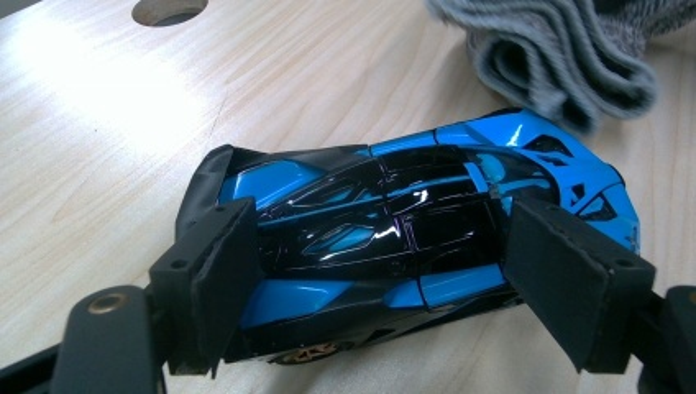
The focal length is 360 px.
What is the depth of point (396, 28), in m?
0.215
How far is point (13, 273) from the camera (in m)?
0.133
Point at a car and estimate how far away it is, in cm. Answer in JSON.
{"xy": [383, 215], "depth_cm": 9.1}
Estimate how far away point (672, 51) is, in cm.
19.5
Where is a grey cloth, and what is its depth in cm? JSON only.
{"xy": [554, 50], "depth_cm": 13.9}
